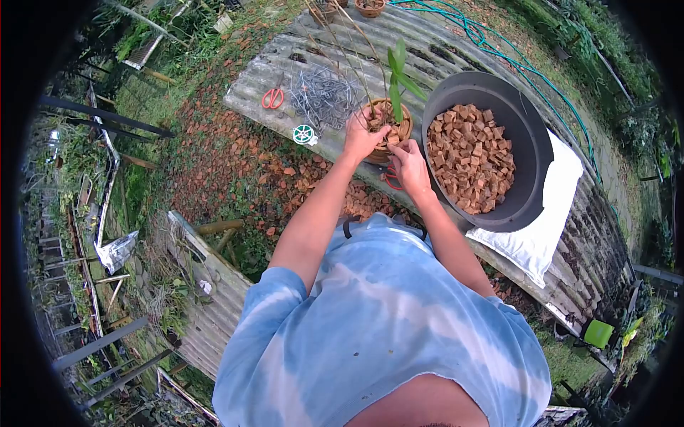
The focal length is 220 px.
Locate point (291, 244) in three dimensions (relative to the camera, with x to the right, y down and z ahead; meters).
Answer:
(-0.103, 0.043, 0.348)

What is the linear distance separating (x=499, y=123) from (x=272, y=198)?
137.4cm

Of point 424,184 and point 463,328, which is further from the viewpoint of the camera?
point 424,184

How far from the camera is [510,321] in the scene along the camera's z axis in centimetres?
22.6

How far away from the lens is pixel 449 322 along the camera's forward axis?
0.693ft

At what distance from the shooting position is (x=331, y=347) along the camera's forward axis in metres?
0.18

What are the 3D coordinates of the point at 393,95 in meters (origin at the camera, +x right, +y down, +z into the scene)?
(0.058, -0.183, 0.287)

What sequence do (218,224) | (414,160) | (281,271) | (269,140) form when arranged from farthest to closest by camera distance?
1. (269,140)
2. (218,224)
3. (414,160)
4. (281,271)

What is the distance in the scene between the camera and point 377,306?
0.23 meters

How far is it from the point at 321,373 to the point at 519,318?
0.940 feet

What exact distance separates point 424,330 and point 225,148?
172.1 cm

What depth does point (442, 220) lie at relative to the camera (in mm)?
442

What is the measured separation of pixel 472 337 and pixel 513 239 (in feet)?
2.18

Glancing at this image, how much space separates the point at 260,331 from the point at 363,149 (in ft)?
1.37

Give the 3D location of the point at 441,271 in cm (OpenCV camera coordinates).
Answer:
(14.3, 8.7, 33.8)

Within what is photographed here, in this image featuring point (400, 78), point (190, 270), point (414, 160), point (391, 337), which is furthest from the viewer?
point (190, 270)

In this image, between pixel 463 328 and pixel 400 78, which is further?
pixel 400 78

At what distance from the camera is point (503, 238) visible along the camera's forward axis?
686 mm

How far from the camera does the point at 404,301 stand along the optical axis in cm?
25.4

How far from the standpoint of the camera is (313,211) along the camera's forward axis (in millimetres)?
395

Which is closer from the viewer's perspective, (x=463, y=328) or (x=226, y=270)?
(x=463, y=328)

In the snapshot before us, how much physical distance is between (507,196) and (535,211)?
16.3cm

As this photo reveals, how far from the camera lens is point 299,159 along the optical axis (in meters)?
1.42
